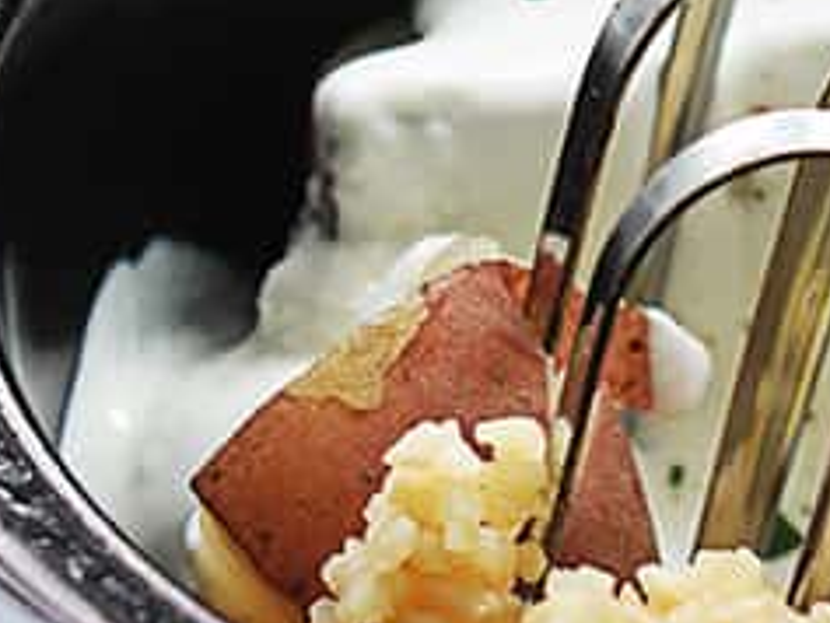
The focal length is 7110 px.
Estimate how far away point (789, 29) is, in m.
0.78
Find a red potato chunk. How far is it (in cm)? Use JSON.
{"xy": [404, 390], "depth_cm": 71.2}
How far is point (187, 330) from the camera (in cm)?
78.1
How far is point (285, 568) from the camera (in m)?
0.72
